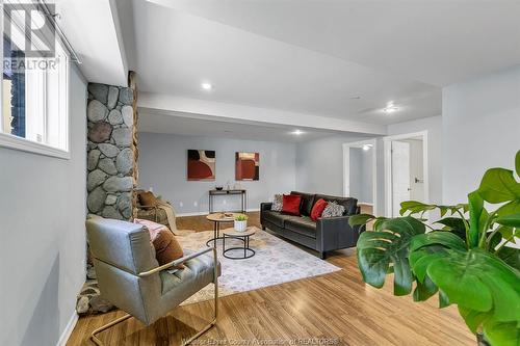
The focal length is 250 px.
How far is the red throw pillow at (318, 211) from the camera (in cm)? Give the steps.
Endpoints: (323, 198), (312, 220)
Real size ≈ 41.0 cm
Apparent size = sqrt((323 - 312)^2 + (220 - 198)^2) = 25 px
Depth = focal length * real size / apparent size = 250 * 41.0 / 25 = 410.0 cm
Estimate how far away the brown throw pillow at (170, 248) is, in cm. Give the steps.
Endpoints: (166, 228), (174, 268)
Real size ≈ 31.4 cm
Apparent size = sqrt((174 - 166)^2 + (268 - 228)^2) = 41 px
Depth = focal length * real size / apparent size = 250 * 31.4 / 41 = 191.5 cm
